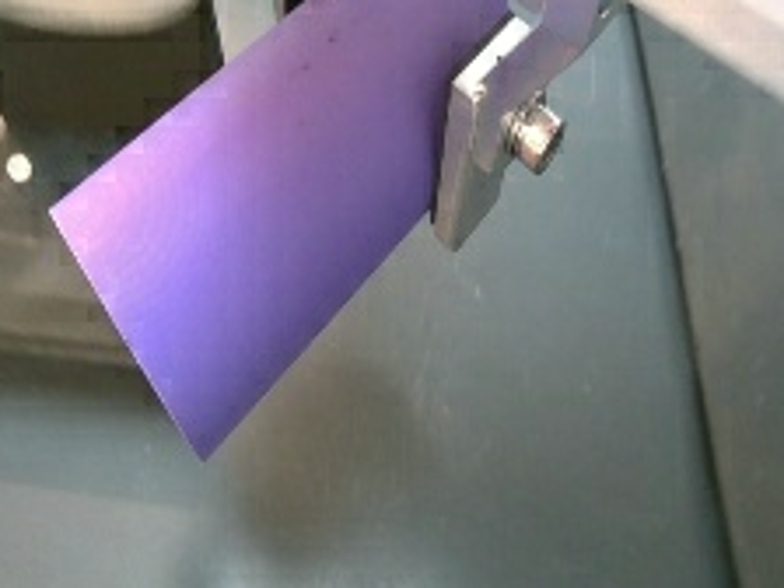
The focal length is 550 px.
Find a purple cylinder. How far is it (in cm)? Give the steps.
Pixel: (225, 236)
Endpoints: (123, 337), (492, 30)
Size in the image = sqrt((492 - 123)^2 + (337 - 30)^2) = 480 px
Physical size ≈ 9.0 cm
Depth = focal length * physical size / size in the image = 550 * 9.0 / 480 = 10.3 cm
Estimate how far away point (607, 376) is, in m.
0.223
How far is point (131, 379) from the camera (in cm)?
22.3
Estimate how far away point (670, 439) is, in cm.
21.2
